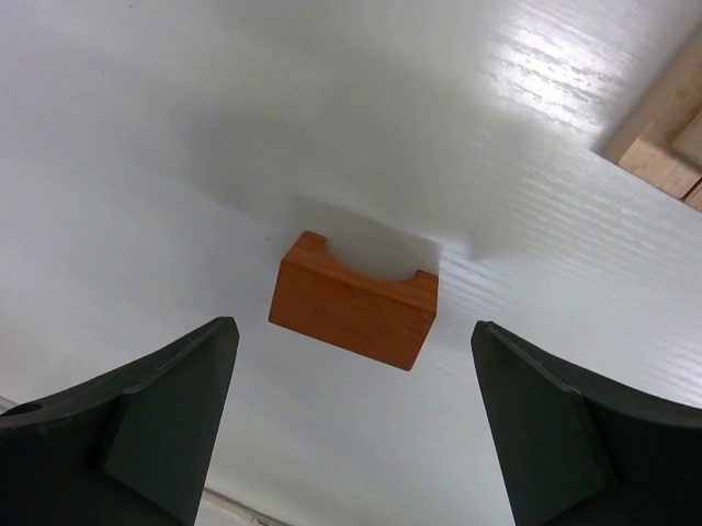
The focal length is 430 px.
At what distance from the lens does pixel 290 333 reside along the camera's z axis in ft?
0.69

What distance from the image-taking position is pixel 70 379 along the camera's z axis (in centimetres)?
25.7

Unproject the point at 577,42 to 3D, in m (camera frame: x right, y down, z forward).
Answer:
(0.069, -0.072, 0.136)

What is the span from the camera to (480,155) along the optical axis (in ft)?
0.51

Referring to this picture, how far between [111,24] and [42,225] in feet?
0.35

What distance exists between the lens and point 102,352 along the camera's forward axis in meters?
0.24

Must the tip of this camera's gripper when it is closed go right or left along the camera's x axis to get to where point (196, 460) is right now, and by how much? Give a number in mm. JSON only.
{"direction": "left", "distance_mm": 40}

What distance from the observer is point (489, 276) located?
0.18m

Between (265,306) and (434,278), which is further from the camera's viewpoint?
(265,306)

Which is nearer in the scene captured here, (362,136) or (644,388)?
(362,136)

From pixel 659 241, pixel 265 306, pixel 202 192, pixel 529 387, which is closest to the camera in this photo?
pixel 529 387

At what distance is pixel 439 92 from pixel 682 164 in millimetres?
80

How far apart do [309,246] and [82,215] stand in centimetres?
11.5

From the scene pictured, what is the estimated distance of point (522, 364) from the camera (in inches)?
4.10

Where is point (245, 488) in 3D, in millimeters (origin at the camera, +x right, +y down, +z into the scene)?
(-72, 140, 272)

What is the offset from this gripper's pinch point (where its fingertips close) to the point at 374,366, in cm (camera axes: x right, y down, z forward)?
(1.0, 2.6, 6.0)

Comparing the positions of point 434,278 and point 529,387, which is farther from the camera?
point 434,278

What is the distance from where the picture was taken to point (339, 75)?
15.3 centimetres

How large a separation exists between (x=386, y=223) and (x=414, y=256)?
1.8cm

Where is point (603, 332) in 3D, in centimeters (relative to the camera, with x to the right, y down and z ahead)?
(10.2, 2.7, 17.8)

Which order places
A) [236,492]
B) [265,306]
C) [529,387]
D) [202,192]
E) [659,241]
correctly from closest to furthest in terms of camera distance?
[529,387] → [659,241] → [202,192] → [265,306] → [236,492]

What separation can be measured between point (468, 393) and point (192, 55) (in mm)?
187

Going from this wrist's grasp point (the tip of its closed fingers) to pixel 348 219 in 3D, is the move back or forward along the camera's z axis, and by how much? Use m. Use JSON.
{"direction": "forward", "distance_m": 0.029}

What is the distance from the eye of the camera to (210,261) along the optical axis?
20.0 cm

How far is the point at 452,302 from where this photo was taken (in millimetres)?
186

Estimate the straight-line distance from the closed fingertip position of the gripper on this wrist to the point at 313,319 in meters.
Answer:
0.03

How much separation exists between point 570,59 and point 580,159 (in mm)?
33
